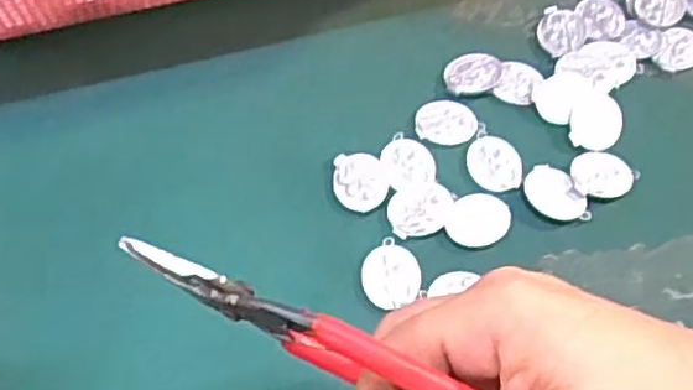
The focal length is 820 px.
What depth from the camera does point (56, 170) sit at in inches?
12.86

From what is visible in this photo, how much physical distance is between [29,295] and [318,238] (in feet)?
0.352

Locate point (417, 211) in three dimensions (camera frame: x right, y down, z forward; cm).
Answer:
(2.7, 0.6, 31.5)

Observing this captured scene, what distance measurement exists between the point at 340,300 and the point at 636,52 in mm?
169

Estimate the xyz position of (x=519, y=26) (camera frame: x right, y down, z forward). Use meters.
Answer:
(0.077, -0.075, 0.362)

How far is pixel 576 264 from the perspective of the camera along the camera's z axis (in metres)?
0.310

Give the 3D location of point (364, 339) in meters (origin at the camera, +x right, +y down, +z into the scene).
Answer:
(0.005, 0.038, 0.214)

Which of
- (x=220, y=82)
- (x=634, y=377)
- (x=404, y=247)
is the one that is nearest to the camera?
(x=634, y=377)

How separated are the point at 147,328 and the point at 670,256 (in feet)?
0.643

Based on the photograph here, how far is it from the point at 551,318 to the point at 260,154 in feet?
0.508

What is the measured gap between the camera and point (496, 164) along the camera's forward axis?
0.327 meters

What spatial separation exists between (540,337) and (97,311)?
16.5 centimetres

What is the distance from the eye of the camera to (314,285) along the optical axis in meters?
0.305

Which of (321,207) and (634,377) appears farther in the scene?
(321,207)

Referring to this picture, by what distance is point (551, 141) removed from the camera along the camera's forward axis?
0.333m

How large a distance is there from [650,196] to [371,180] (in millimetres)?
110

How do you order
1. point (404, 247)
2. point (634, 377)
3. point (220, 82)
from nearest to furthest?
point (634, 377) → point (404, 247) → point (220, 82)

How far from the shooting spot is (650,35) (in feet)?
1.170

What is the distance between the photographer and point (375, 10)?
36.8 cm

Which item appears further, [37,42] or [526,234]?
[37,42]

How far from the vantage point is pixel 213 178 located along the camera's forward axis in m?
0.325

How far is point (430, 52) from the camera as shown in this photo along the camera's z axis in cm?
35.6

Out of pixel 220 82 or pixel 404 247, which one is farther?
pixel 220 82
